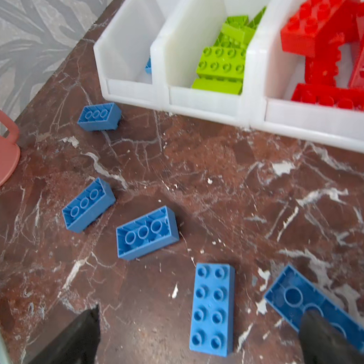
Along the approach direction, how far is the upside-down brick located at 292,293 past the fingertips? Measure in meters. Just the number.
0.064
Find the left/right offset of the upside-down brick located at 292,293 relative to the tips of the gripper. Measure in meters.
0.074 right
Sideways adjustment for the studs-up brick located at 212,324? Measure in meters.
0.015 right
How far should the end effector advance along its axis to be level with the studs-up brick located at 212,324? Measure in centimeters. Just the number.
6.3
